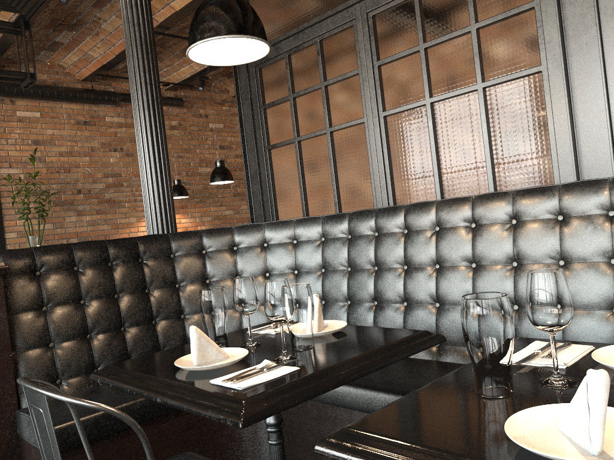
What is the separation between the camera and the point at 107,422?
2158 millimetres

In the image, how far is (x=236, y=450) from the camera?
2.56 metres

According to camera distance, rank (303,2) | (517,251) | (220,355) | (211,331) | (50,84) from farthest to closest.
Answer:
1. (50,84)
2. (303,2)
3. (517,251)
4. (211,331)
5. (220,355)

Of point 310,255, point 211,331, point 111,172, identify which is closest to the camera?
point 211,331

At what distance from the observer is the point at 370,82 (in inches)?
125

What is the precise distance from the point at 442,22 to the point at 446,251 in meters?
1.30

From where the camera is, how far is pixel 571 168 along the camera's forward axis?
2413mm

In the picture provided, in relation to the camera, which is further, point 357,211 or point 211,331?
point 357,211

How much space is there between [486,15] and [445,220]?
110cm

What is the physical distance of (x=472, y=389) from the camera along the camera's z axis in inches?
45.7

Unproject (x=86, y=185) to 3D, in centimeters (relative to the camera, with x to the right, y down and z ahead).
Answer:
(-299, -60, 720)

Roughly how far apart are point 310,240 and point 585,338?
1.49 meters

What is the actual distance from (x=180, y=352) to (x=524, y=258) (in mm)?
1377

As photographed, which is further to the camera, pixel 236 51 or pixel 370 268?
pixel 370 268

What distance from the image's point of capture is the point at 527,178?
258cm

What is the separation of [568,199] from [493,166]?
72cm

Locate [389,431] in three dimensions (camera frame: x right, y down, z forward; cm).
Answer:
(15, 37, 98)

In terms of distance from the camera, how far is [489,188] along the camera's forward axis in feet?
8.90

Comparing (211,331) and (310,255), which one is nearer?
(211,331)

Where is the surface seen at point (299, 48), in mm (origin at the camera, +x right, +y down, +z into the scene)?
(-51, -1227, 3597)

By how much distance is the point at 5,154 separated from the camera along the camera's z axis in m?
6.54

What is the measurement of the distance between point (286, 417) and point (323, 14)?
2444 mm

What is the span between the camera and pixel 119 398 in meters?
2.28
